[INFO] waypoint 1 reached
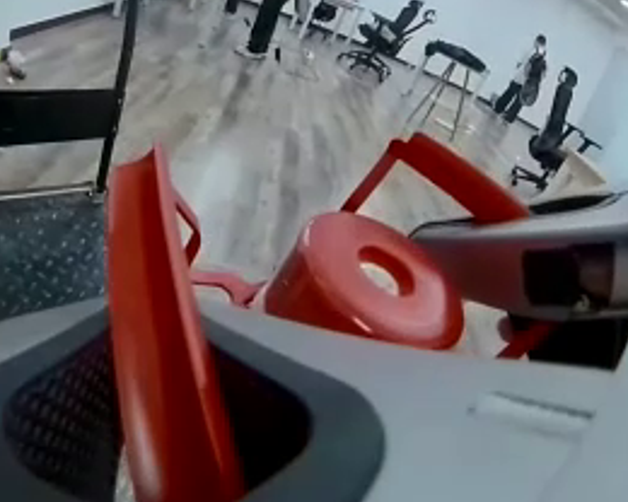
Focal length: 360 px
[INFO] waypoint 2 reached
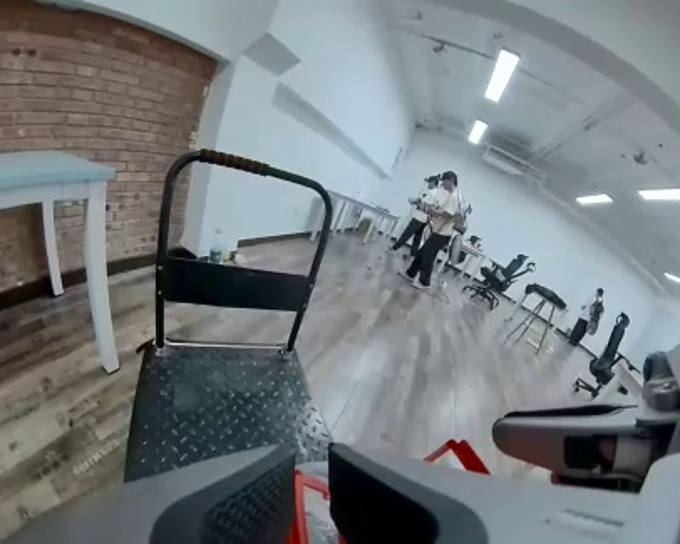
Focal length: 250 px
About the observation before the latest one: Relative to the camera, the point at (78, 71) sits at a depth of 5.0 ft.
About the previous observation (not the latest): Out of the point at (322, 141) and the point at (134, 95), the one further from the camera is the point at (322, 141).
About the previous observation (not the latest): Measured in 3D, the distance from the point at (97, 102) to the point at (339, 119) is 7.5 ft.
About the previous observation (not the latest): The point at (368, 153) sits 8.1 ft from the camera.
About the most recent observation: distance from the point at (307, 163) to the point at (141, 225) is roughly 6.3 ft
